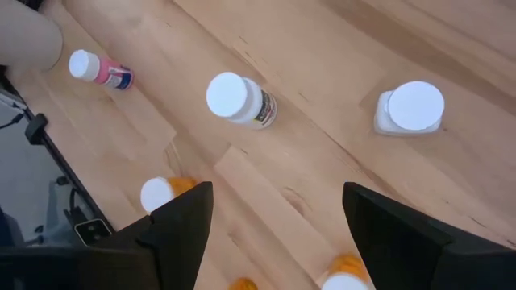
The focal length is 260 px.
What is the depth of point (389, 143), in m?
0.28
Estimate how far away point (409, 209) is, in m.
0.08
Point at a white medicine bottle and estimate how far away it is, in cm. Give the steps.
Pixel: (240, 103)
Endpoints: (233, 122), (251, 80)
Apparent span = sqrt((251 - 233)^2 + (122 - 80)^2) = 46 px
Physical span ≈ 4.5 cm
Depth = focal length * physical span / apparent span = 260 * 4.5 / 46 = 25.4 cm
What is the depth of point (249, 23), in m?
0.35
